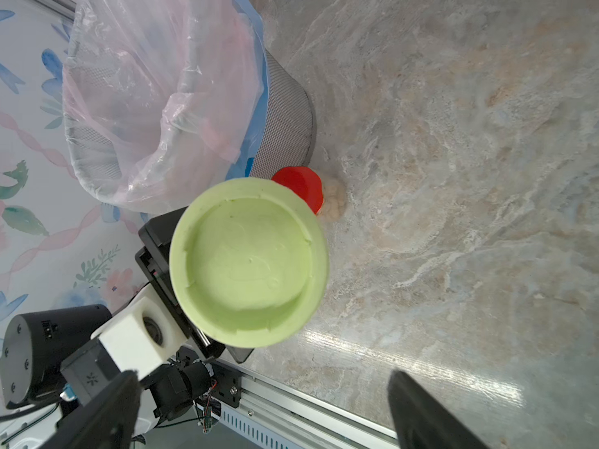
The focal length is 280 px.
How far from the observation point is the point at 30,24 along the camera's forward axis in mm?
549

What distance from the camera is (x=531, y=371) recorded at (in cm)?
34.6

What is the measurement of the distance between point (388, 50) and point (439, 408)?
45.5 centimetres

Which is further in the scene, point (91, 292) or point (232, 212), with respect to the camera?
point (91, 292)

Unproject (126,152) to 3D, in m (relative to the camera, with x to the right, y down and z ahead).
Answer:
(-0.226, -0.088, 0.336)

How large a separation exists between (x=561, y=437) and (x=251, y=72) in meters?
0.494

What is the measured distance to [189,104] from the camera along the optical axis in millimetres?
222

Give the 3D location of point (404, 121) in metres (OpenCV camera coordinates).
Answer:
(0.145, -0.135, 0.412)

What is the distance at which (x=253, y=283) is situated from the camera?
0.448ft

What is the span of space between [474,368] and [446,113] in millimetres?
306

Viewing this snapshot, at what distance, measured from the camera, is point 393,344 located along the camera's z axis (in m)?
0.414

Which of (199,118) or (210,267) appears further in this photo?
(199,118)

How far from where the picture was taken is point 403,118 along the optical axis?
412 mm

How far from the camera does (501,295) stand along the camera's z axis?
0.360 m

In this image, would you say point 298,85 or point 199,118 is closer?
point 199,118

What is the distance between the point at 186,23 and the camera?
0.705ft

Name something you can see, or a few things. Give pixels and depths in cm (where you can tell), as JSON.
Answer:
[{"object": "red-lidded jar", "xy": [300, 186]}, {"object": "lid", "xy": [248, 271], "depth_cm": 13.6}]

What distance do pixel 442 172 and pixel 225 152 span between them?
0.286 meters
